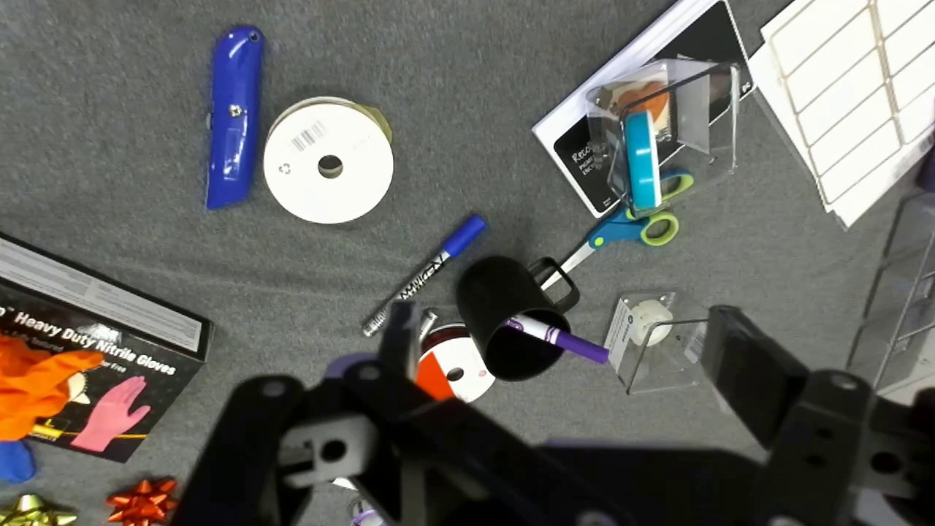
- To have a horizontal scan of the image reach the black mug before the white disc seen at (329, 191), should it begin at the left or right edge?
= right
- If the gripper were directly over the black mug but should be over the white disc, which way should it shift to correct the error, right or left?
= left
